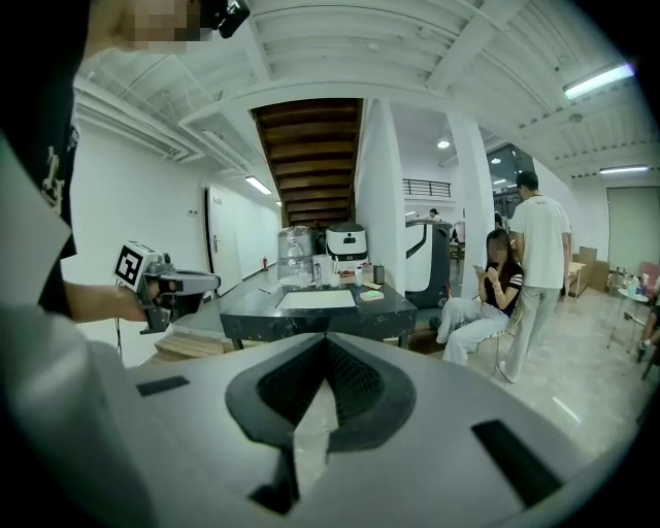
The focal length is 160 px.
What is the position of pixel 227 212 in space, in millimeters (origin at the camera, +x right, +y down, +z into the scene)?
(-2124, -998, 2833)

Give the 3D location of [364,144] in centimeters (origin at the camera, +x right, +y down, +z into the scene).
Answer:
(51.4, -169.8, 194.2)

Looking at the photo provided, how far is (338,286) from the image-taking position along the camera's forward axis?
1.142 meters

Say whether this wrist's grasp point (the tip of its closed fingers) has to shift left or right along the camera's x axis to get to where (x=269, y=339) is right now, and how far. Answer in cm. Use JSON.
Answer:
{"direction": "left", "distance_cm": 29.7}

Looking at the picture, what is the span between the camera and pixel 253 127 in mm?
1468

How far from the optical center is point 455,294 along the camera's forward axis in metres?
2.148

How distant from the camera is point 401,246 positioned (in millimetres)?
1365

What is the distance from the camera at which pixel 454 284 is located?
2.623m

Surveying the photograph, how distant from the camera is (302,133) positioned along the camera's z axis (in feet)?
5.240

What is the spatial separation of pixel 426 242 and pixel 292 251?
169.4cm

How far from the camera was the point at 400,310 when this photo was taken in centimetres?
69.5

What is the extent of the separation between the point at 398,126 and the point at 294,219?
17.830 ft

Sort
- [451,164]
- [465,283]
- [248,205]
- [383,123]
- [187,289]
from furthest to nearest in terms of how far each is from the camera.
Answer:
[451,164], [248,205], [465,283], [383,123], [187,289]

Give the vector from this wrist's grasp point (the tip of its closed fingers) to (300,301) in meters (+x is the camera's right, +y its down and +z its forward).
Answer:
(-0.164, 0.190, 0.792)

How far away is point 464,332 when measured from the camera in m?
0.869

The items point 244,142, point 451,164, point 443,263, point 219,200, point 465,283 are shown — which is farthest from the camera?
point 451,164

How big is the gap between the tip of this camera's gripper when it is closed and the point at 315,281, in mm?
1035

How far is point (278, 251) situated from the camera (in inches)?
83.44

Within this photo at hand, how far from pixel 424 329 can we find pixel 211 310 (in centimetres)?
277.5

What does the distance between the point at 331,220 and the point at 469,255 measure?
2480 millimetres

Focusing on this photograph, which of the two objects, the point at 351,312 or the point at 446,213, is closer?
the point at 351,312

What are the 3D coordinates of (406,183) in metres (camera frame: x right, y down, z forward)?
(3.812, -3.837, 6.749)

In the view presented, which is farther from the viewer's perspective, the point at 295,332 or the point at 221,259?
the point at 221,259

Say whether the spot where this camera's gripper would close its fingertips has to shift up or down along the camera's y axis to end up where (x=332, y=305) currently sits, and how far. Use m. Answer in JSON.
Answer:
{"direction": "down", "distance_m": 0.190}

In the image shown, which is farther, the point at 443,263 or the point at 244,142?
the point at 244,142

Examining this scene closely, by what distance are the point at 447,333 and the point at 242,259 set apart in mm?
4004

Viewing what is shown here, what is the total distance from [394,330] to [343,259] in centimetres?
140.7
